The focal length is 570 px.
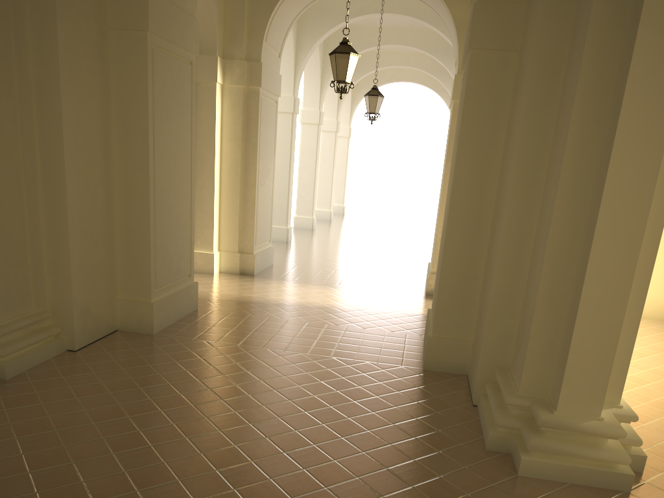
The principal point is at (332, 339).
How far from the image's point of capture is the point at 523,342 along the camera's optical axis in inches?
203

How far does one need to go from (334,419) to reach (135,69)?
466 centimetres

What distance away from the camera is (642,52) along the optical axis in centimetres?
391

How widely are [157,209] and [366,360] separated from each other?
3256 millimetres

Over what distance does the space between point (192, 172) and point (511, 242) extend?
480cm

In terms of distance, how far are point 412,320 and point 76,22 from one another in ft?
19.6

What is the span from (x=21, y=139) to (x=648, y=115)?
5.68 meters

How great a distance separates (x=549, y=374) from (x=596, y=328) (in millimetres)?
672

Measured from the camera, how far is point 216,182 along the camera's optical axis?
11.0 metres

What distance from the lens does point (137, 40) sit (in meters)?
6.46

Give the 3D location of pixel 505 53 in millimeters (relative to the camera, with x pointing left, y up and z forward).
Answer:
(-1802, 2973, 5900)

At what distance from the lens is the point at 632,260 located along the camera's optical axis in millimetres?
4290

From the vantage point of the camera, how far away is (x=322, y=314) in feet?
29.8

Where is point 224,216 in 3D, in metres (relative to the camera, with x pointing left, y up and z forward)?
(2.16, 2.46, 11.38)

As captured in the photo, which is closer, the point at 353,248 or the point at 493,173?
the point at 493,173

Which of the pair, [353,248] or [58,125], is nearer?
[58,125]

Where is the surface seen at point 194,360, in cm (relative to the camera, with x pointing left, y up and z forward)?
(159, -25, 660)

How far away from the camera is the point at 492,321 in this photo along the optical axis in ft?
18.7

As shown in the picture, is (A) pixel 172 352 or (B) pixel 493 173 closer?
(B) pixel 493 173

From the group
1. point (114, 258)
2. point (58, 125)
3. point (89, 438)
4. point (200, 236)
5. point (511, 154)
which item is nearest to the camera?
point (89, 438)

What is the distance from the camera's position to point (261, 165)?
11.4 m

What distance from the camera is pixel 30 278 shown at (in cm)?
617

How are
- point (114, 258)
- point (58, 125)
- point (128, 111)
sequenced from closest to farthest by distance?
point (58, 125)
point (128, 111)
point (114, 258)
